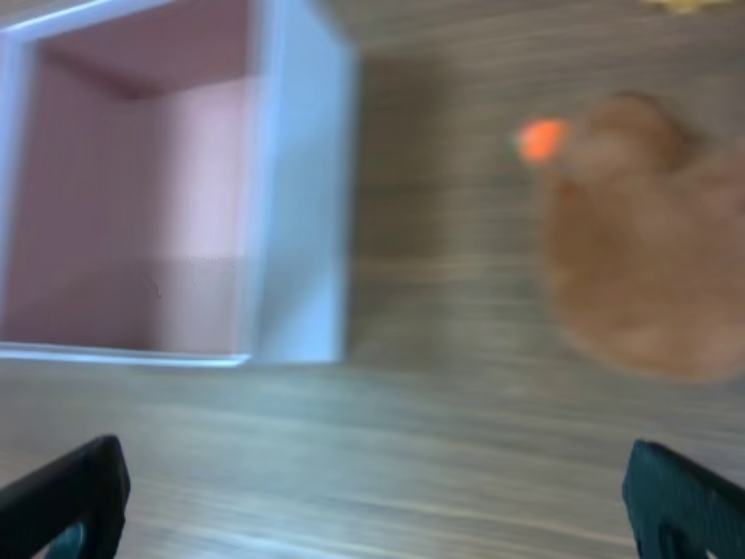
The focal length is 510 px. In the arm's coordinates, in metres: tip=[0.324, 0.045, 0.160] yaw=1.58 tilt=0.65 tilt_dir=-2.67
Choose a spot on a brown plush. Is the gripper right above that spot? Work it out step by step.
Brown plush: at (689, 274)
Spot straight below the gripper: (488, 392)
Offset right in the picture ≈ 0.075 m
Offset up in the picture ≈ 0.047 m
Picture right, in the arm's axes = (cos(yaw), sin(yaw)) = (cos(1.58), sin(1.58)) = (-0.009, 1.000)
Picture up, in the arm's axes = (-sin(yaw), cos(yaw)) = (-1.000, -0.009)
Move = offset right * picture right + offset up * picture up = 0.075 * (-0.009, 1.000) + 0.047 * (-1.000, -0.009) = (-0.048, 0.075) m
Target = tip + move = (0.324, 0.045) + (-0.048, 0.075) = (0.276, 0.120) m
Length of the move = sqrt((-0.048)^2 + 0.075^2) = 0.089 m
Lined up (within 0.02 m)? 0.089 >= 0.02, so no
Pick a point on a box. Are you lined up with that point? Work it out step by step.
Box: at (169, 134)
Spot straight below the gripper: (488, 392)
Offset right in the picture ≈ -0.220 m
Offset up in the picture ≈ 0.172 m
Picture right, in the arm's axes = (cos(yaw), sin(yaw)) = (cos(1.58), sin(1.58)) = (-0.009, 1.000)
Picture up, in the arm's axes = (-sin(yaw), cos(yaw)) = (-1.000, -0.009)
Move = offset right * picture right + offset up * picture up = -0.220 * (-0.009, 1.000) + 0.172 * (-1.000, -0.009) = (-0.170, -0.222) m
Target = tip + move = (0.324, 0.045) + (-0.170, -0.222) = (0.154, -0.177) m
Length of the move = sqrt((-0.170)^2 + (-0.222)^2) = 0.280 m
Lined up (within 0.02 m)? 0.280 >= 0.02, so no
